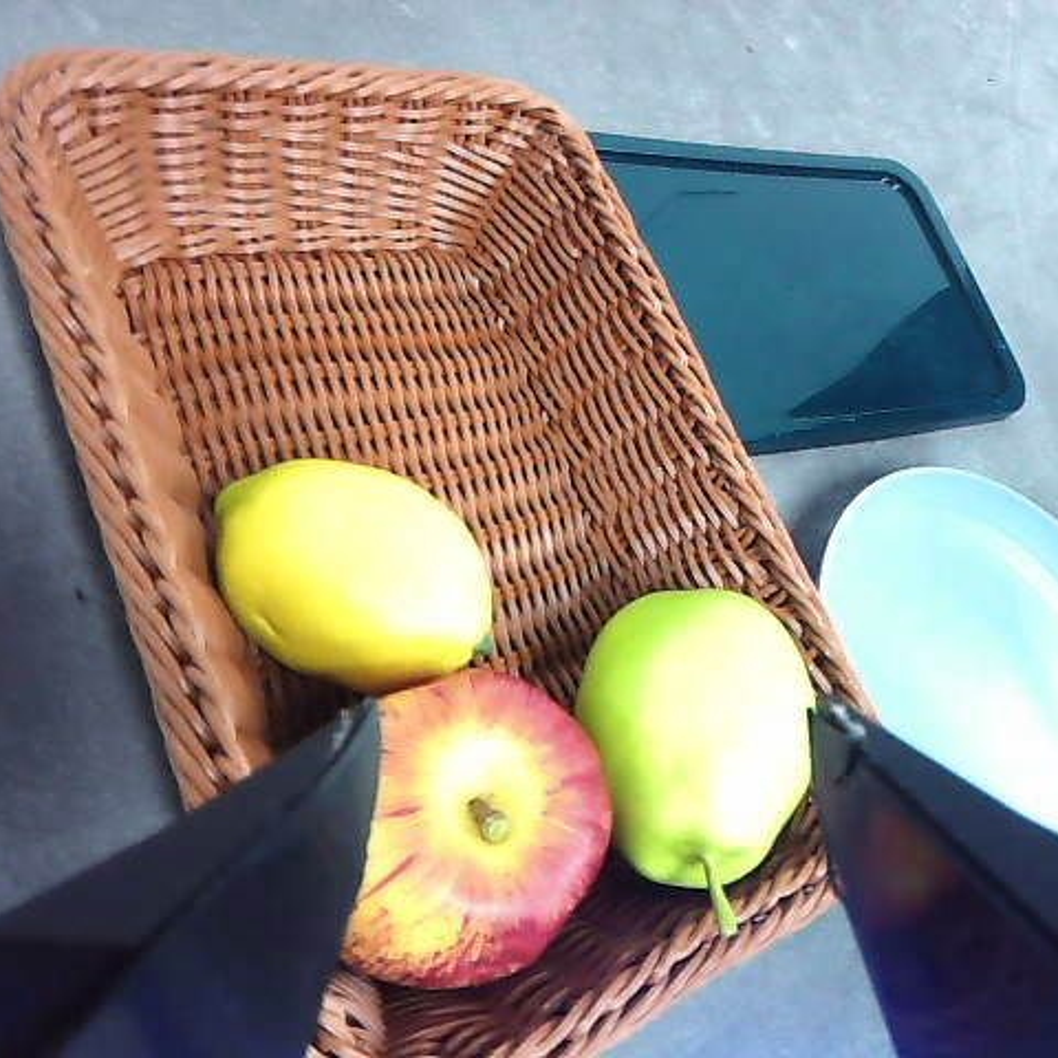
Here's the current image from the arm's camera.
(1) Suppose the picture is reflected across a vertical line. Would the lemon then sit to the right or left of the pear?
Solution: Right.
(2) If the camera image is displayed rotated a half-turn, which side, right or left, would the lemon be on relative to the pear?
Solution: Right.
